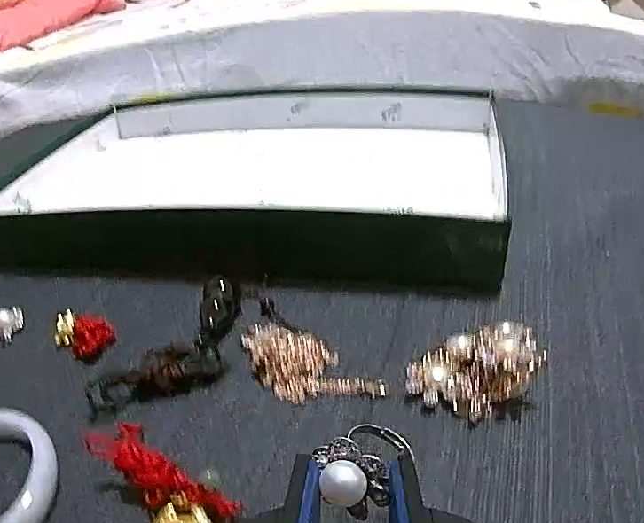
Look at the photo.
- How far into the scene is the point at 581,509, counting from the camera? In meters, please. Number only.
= 0.138
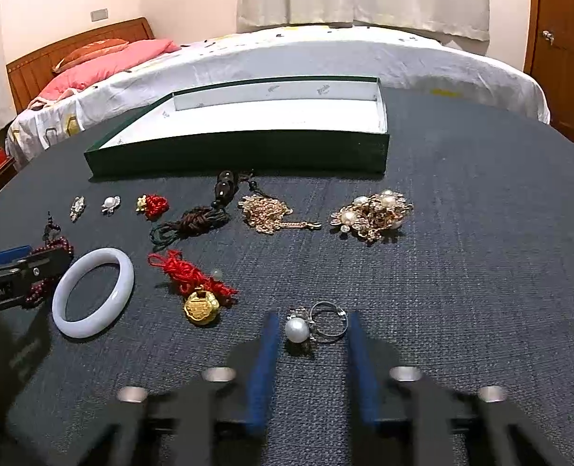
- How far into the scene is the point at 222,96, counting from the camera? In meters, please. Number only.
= 0.406
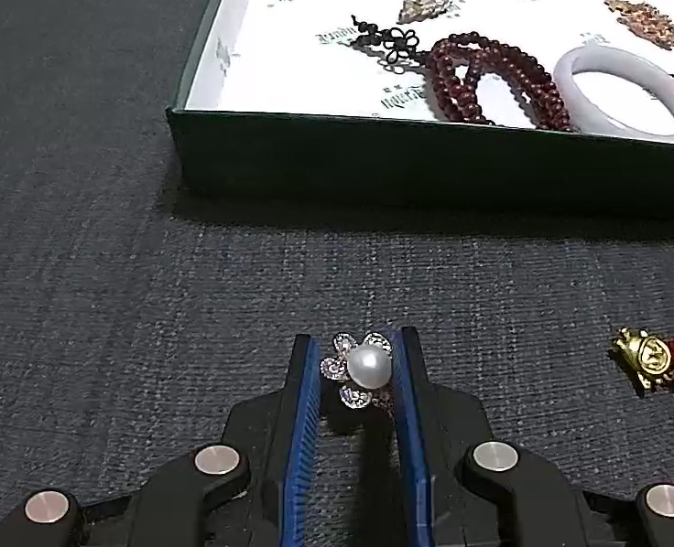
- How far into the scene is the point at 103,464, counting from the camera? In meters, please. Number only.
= 0.124
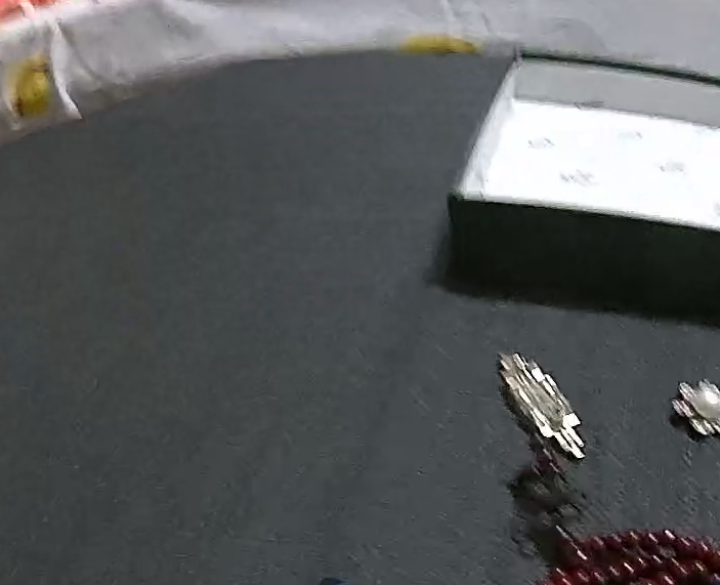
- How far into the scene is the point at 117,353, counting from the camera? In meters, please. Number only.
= 0.234
